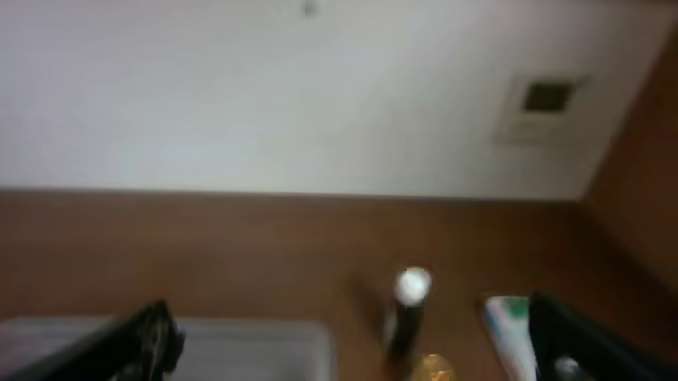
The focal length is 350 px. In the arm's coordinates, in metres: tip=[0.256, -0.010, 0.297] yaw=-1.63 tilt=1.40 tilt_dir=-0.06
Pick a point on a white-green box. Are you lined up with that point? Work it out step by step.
White-green box: at (509, 333)
Spot straight below the gripper: below the picture
Gap right in the picture ~ 0.227 m
Gap up in the picture ~ 0.192 m
Picture right, in the arm's axes = (cos(yaw), sin(yaw)) = (cos(-1.63), sin(-1.63)) = (-0.059, -0.998)
Picture up, in the arm's axes = (-sin(yaw), cos(yaw)) = (0.998, -0.059)
Move = gap right * picture right + gap up * picture up = 0.227 * (-0.059, -0.998) + 0.192 * (0.998, -0.059) = (0.178, -0.238) m
New position = tip + move = (0.256, -0.010) + (0.178, -0.238) = (0.434, -0.248) m
Distance to move = sqrt(0.178**2 + (-0.238)**2) = 0.297 m
Lined up (within 0.02 m)? 0.297 >= 0.02, so no
